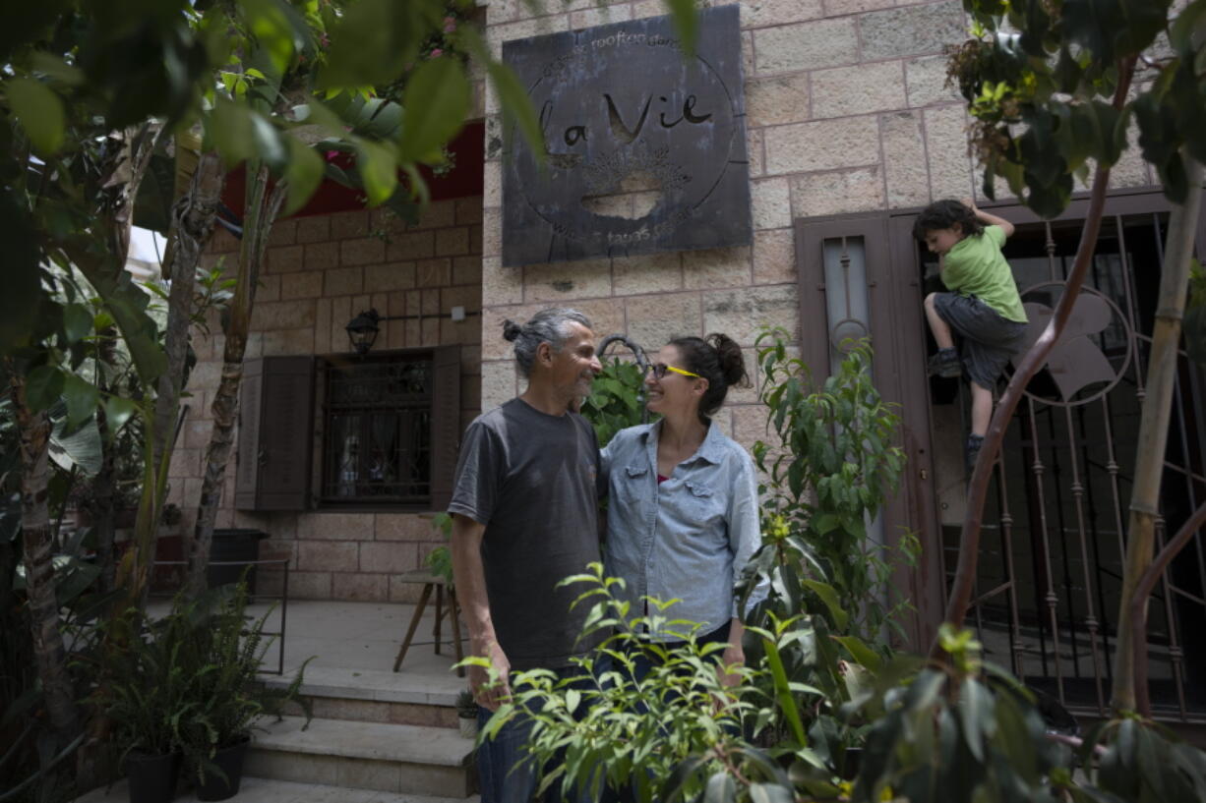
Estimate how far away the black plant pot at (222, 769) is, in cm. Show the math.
Endpoints: (232, 738), (216, 802)
Actual span ≈ 28.2 cm
Apparent span = √((232 - 216)² + (802 - 738)²) = 66 px
Focal length ≈ 760 px
Depth = focal length × actual span / apparent span = 760 × 28.2 / 66 = 324.7 cm
